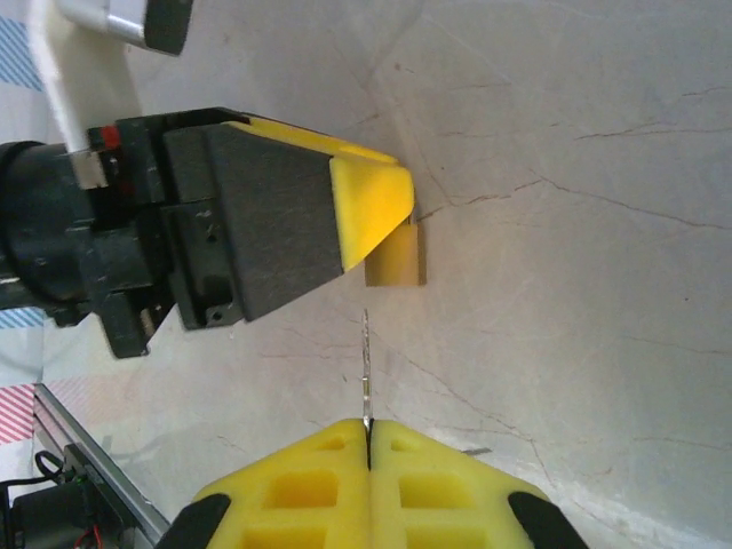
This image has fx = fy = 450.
Between the surface at x=555, y=467 and the surface at x=309, y=466, the distance is 10.6 centimeters.
Between the surface at x=141, y=200 and the surface at x=406, y=510, the distance is 11.2 centimeters.
Between the surface at x=440, y=440 and the surface at x=657, y=207, the distance is 10.9 centimeters.
From the viewpoint of this photo, the surface at x=141, y=200 is 13.0 centimeters away.
